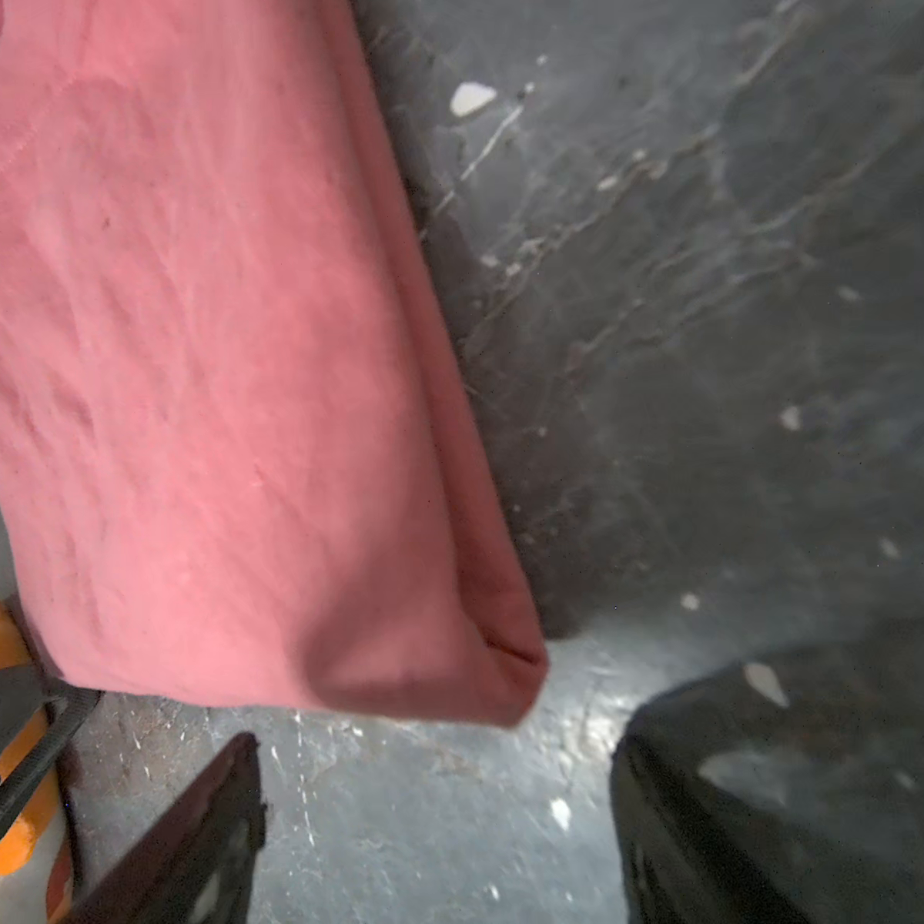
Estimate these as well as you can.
Operator: How do I reposition the tool tip sideways and up or down so it's aimed at the cloth at (155, 245)?
Robot: Left 6.3 centimeters, then up 7.6 centimeters.
Operator: Give the distance from the end effector fingertips to the orange plush toy.
Robot: ~34.9 centimeters.
Operator: Along the line the hand is pointing, how far ahead of the fingertips does the cloth at (155, 245) lie?
Robot: ~6.7 centimeters.
